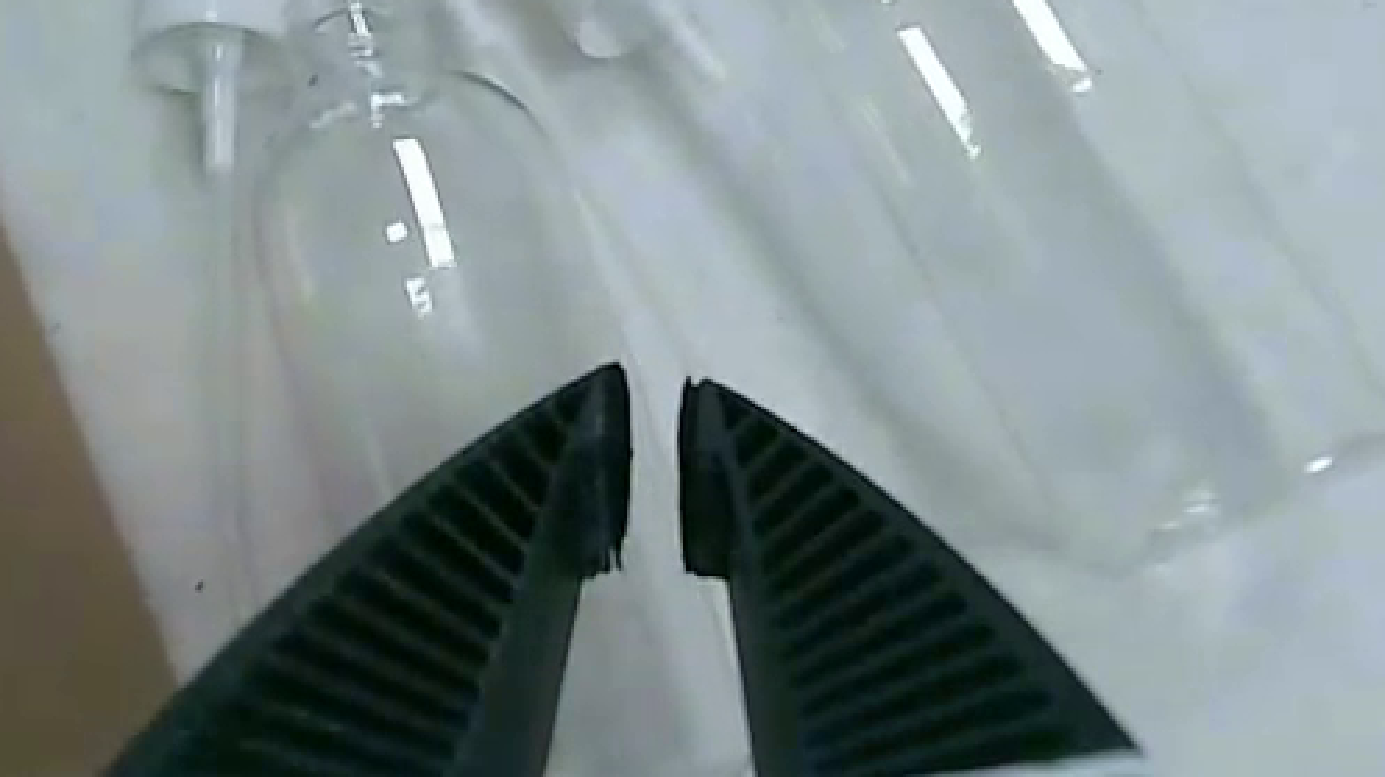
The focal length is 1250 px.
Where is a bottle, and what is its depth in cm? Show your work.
Pixel: (1169, 371)
Edges: (889, 210), (1164, 52)
Size in pixels = √((1164 - 889)² + (210 - 52)²) = 317 px
Actual size ≈ 4.6 cm
Depth = focal length · actual size / size in pixels = 1250 · 4.6 / 317 = 18.1 cm
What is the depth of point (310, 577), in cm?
10.1
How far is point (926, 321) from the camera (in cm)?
18.0
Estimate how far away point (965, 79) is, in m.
0.185
